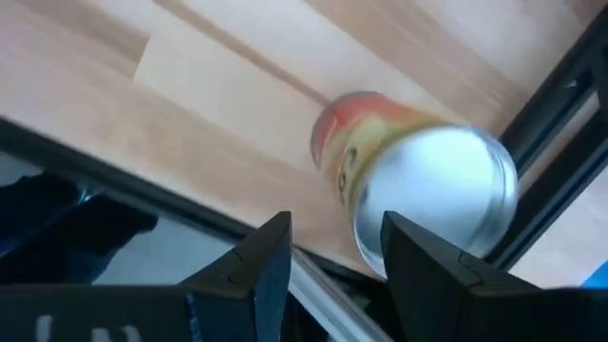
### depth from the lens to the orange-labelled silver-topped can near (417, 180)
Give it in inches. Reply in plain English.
Around 5.1 in.

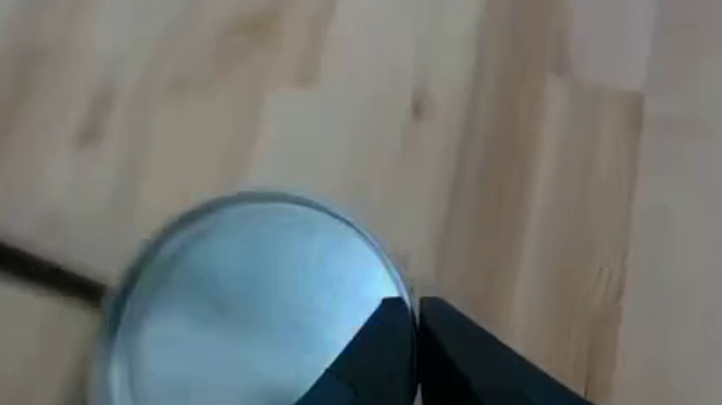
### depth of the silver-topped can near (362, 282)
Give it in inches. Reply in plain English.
Around 4.8 in.

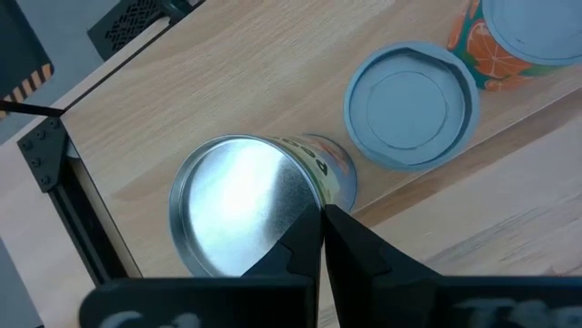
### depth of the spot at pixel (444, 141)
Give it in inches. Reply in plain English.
Around 5.8 in.

